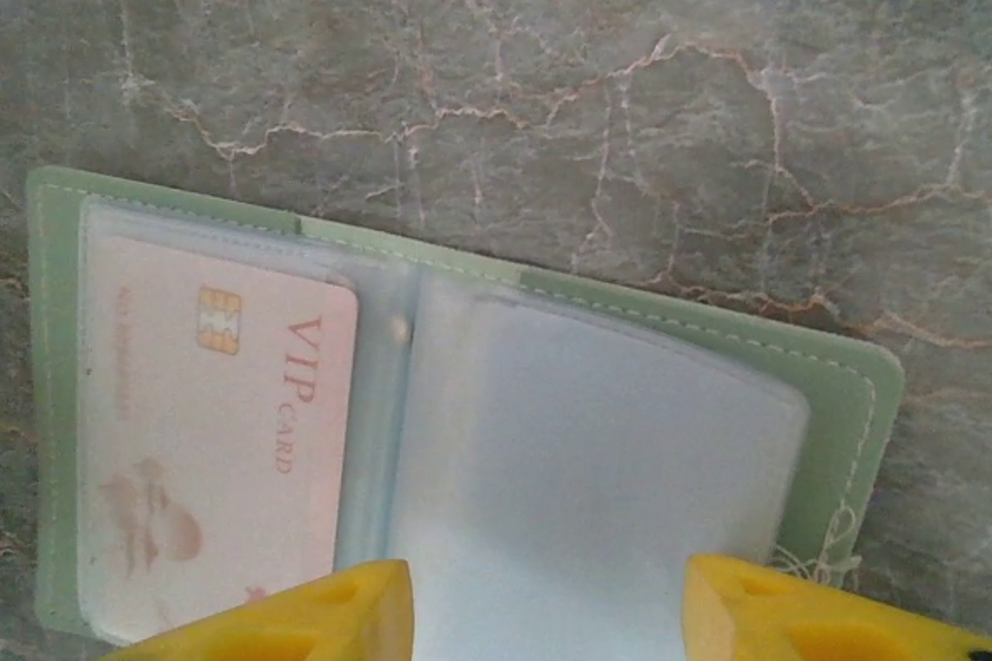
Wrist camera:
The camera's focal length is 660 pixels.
If the gripper must move toward the pale pink VIP card at pixel (216, 447), should it shift right or left in this view?
A. left
B. right
A.
In a vertically flipped version of this photo, is the pale pink VIP card at pixel (216, 447) on the left or right?
A. left
B. right
A.
